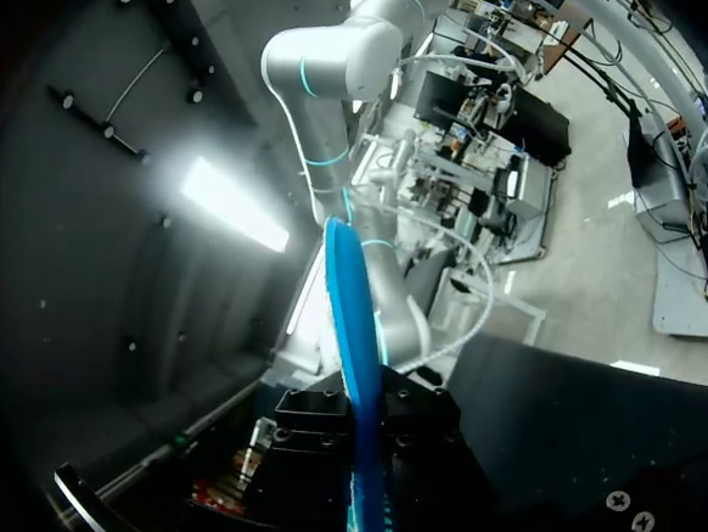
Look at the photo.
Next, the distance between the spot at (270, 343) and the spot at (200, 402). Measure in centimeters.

223.9 centimeters

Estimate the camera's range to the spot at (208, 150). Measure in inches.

81.3 inches

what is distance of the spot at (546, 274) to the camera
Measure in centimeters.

128.3 centimeters

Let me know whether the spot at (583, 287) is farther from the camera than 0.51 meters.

Yes

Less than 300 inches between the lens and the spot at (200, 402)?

Yes

